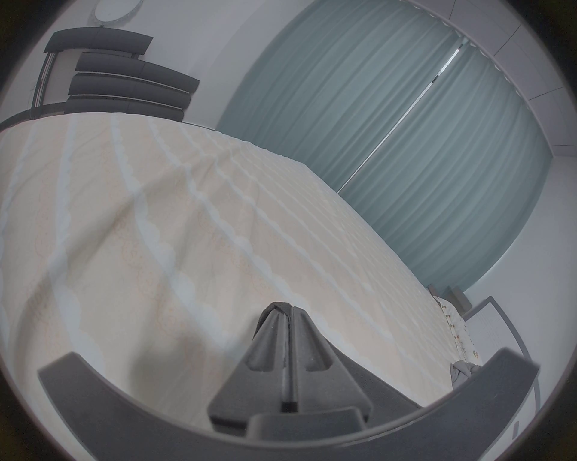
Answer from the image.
What distance is the spot at pixel <279, 112> from the camera at?
Answer: Roughly 51.0 in
Depth of the spot at pixel <163, 323> from the viewer?
Answer: Roughly 2.7 in
Is the spot at pixel <245, 307> farther from the camera than the spot at pixel <155, 267>? (yes/no)
Answer: Yes
the camera and the spot at pixel <192, 120> less than 30 in apart? (yes/no)
Answer: No
Looking at this photo, what's the depth of the spot at pixel <417, 198>?
Answer: Roughly 40.7 in
Depth reading at the spot at pixel <324, 185>?
Answer: Roughly 35.6 in
